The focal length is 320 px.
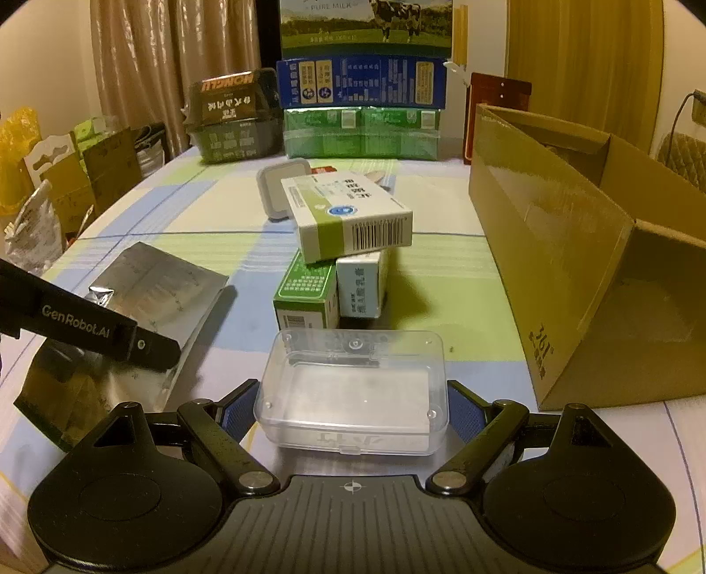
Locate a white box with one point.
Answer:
(362,287)

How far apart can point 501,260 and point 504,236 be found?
0.023 metres

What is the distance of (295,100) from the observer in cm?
48.1

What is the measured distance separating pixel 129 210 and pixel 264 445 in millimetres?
489

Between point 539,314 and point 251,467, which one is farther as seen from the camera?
point 539,314

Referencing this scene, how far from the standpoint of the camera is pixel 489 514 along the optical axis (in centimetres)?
4.5

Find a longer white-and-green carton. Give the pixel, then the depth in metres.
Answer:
(349, 217), 0.191 metres

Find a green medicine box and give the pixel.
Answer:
(306, 296)

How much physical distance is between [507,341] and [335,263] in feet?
0.448

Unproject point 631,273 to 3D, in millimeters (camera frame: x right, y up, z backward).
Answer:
(121, 14, -105)

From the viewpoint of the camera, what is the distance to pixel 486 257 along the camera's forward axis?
309 millimetres

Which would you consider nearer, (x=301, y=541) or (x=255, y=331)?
(x=301, y=541)

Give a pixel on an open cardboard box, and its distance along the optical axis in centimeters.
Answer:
(573, 247), 14.6 centimeters

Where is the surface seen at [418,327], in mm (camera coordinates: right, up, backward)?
(50, -16, -240)

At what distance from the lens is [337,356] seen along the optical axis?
0.136 m

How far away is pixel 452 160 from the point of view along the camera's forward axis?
1.753 ft

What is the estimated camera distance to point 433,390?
123 millimetres

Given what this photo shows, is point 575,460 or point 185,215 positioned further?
point 185,215

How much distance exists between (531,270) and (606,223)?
101 millimetres

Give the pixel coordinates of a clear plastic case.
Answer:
[353,393]

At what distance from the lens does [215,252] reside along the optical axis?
33.3cm

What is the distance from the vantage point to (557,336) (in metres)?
0.164
